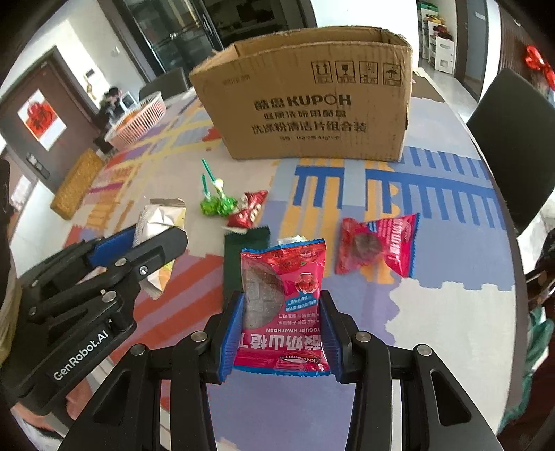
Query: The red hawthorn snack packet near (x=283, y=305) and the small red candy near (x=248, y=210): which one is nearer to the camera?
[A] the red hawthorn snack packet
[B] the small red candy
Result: A
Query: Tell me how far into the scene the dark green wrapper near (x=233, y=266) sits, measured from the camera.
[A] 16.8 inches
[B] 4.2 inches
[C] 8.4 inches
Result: C
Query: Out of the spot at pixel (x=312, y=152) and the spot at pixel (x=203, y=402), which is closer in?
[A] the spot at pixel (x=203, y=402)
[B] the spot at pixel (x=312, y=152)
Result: A
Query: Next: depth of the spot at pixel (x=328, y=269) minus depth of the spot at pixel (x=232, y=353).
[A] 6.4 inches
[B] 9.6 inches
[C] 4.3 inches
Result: C
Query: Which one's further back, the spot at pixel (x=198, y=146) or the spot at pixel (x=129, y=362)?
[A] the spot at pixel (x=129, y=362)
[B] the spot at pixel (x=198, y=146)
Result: B
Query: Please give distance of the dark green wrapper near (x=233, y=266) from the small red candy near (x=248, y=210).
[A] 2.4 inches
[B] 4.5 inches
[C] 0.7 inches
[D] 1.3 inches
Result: A
